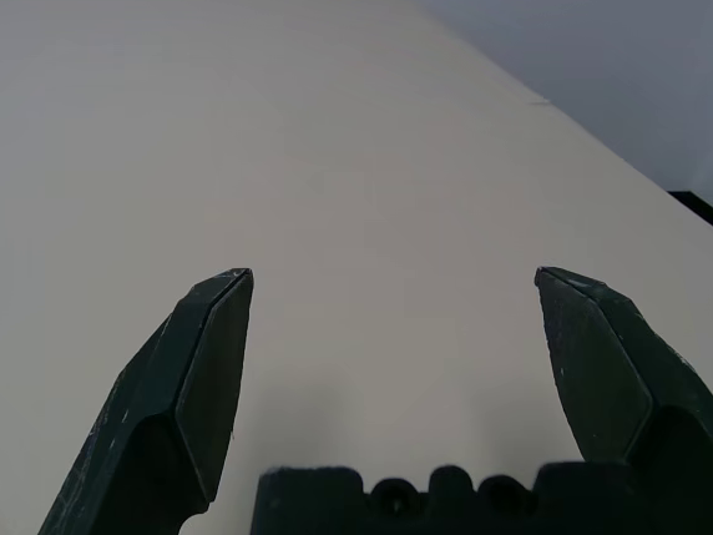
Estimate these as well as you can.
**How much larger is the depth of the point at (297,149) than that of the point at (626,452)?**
254 millimeters.

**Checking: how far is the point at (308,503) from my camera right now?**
61 millimeters.

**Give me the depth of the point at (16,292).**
198 millimeters.

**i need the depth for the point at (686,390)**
76 millimeters.

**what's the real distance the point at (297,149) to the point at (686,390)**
294 millimeters.

